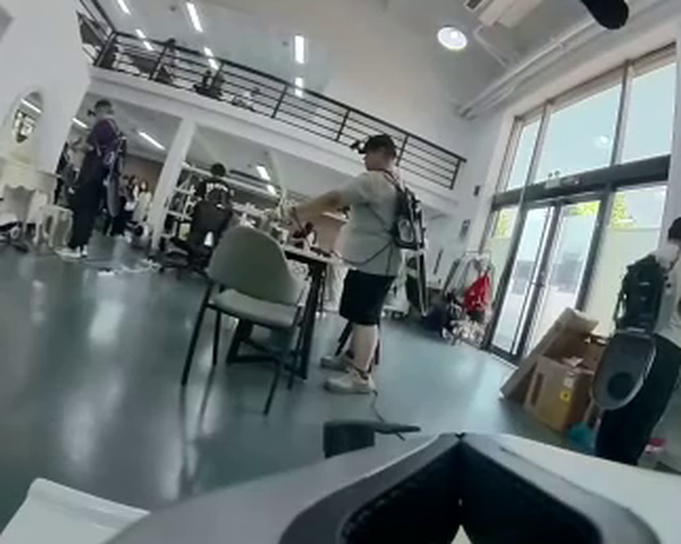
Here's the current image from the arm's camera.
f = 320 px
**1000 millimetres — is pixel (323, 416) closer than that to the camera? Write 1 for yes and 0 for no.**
0

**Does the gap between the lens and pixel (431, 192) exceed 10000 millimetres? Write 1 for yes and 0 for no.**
0

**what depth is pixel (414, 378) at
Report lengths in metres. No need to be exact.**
That's 2.54 metres.

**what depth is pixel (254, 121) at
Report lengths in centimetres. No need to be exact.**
Its depth is about 573 centimetres.

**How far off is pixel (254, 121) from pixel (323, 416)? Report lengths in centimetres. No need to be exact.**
Estimated: 556 centimetres.

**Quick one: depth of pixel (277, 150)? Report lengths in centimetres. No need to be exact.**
That's 595 centimetres.

